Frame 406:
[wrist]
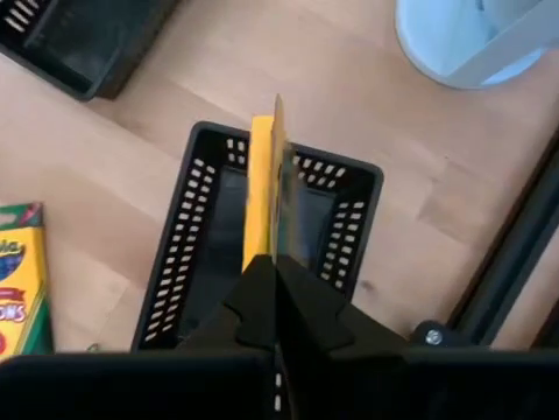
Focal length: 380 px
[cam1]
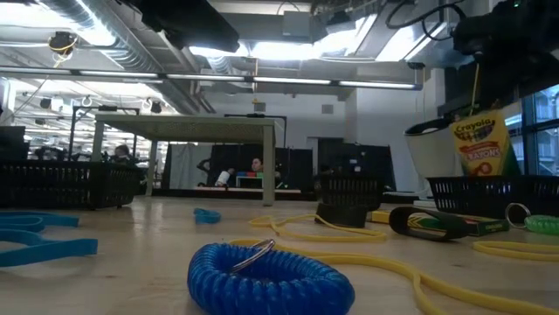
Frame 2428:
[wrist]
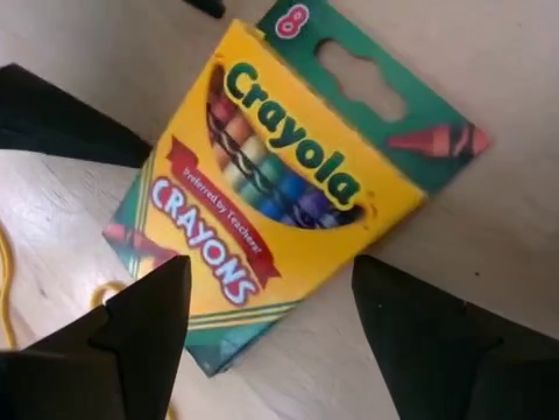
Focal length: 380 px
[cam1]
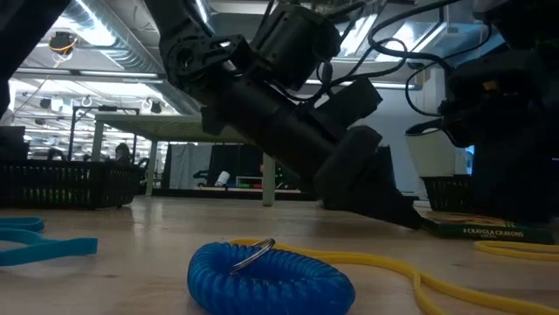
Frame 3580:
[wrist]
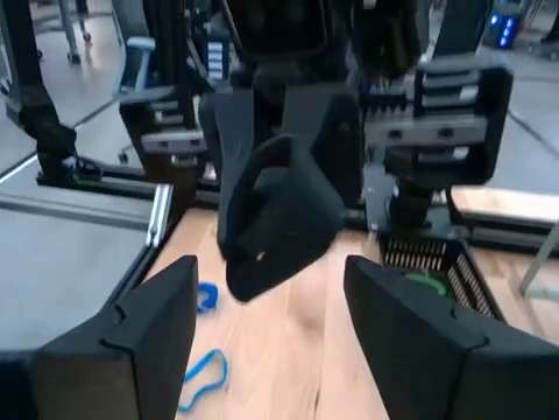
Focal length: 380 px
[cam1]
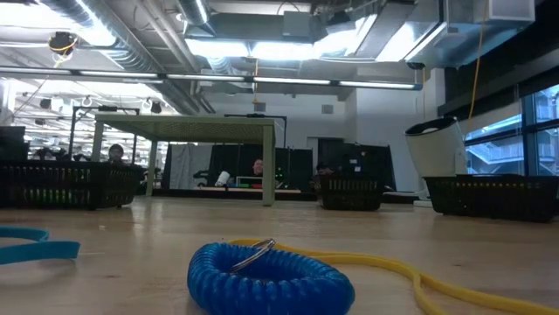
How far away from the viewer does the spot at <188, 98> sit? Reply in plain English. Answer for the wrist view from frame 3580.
Estimated at 7.9 inches.
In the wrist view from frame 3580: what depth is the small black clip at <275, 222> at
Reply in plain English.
Estimated at 4.9 inches.
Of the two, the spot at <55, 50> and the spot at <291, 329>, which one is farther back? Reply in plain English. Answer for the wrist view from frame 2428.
Farther: the spot at <55, 50>
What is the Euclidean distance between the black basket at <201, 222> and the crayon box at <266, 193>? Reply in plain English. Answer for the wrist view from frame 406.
The distance is about 5.8 inches.
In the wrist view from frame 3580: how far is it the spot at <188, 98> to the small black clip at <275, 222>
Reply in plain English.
Approximately 4.4 inches.
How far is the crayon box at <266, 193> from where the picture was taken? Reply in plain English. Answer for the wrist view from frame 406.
I'd estimate 4.8 inches.
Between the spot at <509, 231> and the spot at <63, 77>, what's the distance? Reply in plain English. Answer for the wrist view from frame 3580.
I'd say 170.9 inches.
